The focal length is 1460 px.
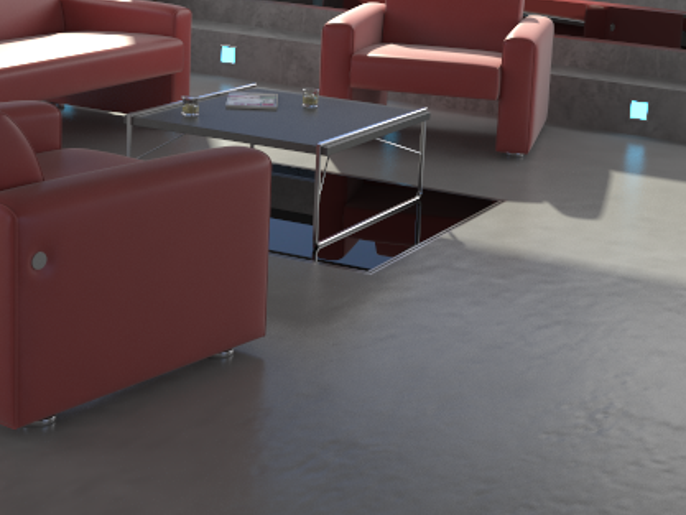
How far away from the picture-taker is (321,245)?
6.08m

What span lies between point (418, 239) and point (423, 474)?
2324 mm

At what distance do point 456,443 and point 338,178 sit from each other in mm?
3174

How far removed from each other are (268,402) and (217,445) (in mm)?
340

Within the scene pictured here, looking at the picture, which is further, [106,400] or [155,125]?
[155,125]

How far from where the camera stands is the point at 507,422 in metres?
4.36

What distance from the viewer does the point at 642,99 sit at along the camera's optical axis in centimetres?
852

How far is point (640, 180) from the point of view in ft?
24.5

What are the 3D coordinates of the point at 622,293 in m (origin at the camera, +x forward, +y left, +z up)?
(5.59, -1.08, -0.14)

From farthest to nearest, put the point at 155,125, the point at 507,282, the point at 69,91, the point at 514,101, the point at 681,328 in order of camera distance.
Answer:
1. the point at 514,101
2. the point at 69,91
3. the point at 155,125
4. the point at 507,282
5. the point at 681,328

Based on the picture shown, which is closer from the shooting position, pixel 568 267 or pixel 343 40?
pixel 568 267

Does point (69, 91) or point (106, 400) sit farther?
point (69, 91)

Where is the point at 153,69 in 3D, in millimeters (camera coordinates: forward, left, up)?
(7788, 996, 994)

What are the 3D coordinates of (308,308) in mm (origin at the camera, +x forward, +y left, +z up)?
(5301, 120, -180)

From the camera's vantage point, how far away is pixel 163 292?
4425 millimetres

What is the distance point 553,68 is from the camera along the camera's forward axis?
8.98m

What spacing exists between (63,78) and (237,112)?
1.10 metres

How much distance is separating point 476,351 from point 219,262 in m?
0.94

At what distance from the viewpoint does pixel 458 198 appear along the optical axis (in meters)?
6.94

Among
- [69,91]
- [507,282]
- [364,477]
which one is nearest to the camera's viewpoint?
[364,477]

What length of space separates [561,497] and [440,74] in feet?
13.4

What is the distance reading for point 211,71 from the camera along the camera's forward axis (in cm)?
992

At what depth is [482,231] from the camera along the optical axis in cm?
638
